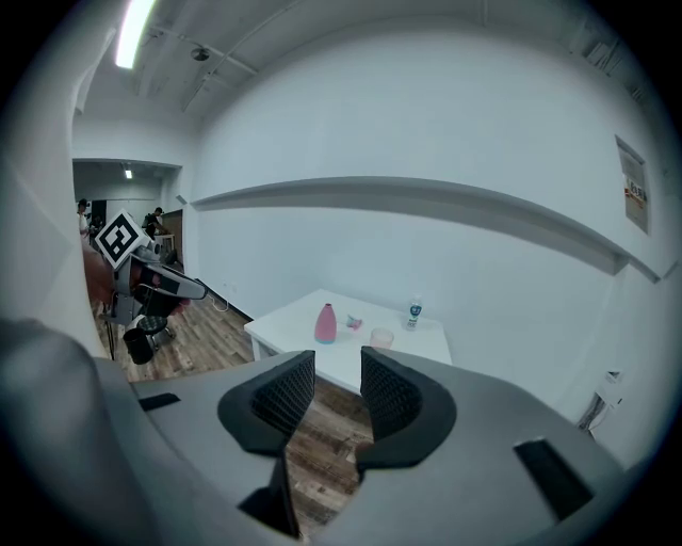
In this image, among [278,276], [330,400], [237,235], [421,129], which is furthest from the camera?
[237,235]

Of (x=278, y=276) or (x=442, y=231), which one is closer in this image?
(x=442, y=231)

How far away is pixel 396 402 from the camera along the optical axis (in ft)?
0.228

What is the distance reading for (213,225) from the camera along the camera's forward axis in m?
1.983

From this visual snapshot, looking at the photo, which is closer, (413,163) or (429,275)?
(413,163)

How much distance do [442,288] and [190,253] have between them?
3.801 m

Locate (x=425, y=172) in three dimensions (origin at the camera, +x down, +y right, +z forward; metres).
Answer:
(-0.476, 0.428, 0.653)

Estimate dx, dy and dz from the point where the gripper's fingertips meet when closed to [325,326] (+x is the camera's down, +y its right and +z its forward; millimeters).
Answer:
(153, -35, 466)

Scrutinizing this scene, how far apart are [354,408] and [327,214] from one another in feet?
4.708

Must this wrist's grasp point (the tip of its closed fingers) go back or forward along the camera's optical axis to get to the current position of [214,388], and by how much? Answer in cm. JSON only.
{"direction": "back", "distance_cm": 5.2}

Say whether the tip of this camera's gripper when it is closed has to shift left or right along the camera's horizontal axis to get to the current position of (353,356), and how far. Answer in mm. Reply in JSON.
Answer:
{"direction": "right", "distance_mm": 64}

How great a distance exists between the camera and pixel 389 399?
0.076 m

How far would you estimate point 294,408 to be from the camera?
8.5 cm

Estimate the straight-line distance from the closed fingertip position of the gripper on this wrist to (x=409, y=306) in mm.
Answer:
716

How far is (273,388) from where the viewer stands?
0.071m

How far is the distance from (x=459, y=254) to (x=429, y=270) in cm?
18.9

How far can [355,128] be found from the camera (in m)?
0.762

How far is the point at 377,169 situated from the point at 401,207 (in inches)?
10.11

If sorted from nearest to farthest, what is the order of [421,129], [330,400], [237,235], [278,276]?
[421,129] → [330,400] → [278,276] → [237,235]

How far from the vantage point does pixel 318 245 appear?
1.173 metres

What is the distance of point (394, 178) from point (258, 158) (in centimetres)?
117.0

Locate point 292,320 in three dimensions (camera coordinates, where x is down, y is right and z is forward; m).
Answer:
(0.223, -0.200, 0.694)

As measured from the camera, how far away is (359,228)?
3.305 ft

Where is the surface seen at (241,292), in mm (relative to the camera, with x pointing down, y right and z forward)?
(272, -1184, 1823)

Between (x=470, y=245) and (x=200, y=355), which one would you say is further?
(x=200, y=355)

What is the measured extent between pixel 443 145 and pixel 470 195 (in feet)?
0.991

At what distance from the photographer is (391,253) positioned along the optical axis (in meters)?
0.937
